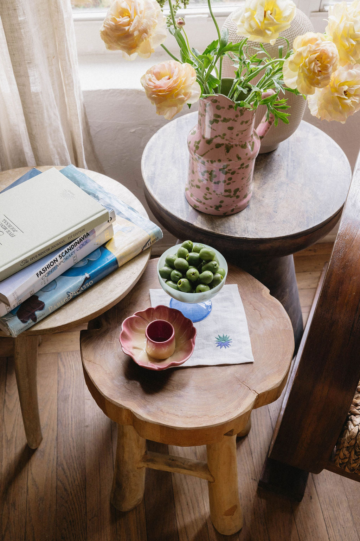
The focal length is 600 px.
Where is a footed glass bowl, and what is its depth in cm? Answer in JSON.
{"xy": [191, 299], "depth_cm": 93.0}
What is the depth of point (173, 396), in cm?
89.4
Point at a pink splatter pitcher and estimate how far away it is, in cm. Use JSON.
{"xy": [223, 156], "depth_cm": 98.0}
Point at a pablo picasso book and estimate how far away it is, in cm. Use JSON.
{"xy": [123, 212], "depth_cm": 108.9}
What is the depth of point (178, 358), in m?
0.923
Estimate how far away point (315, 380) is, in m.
0.915
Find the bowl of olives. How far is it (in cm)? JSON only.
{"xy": [191, 276], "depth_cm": 91.9}
